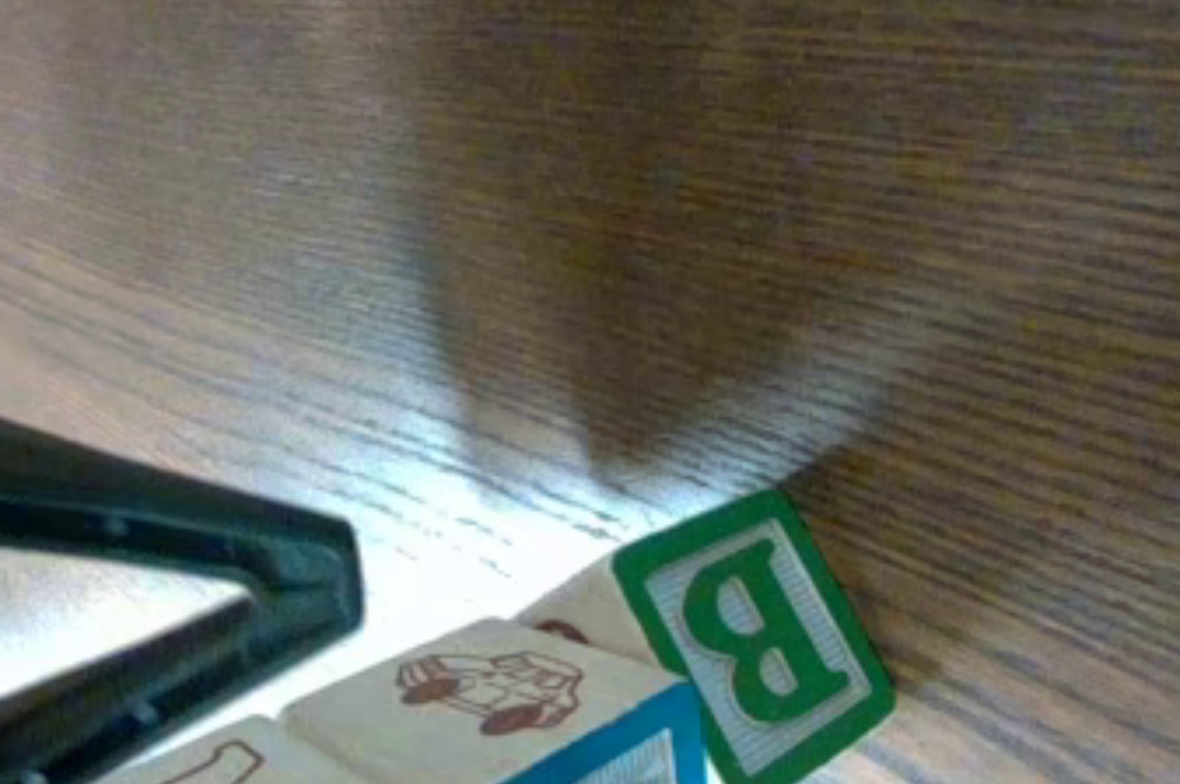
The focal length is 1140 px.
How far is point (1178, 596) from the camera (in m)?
0.105
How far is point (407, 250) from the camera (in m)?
0.179
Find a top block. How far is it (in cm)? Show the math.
Location: (716, 603)
Edges: (641, 541), (801, 780)
Span in the image = √((801 - 641)² + (780 - 541)²) = 288 px
Actual span ≈ 3.0 cm
Distance = focal length · actual span / span in the image = 1140 · 3.0 / 288 = 11.9 cm
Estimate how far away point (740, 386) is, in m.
0.137
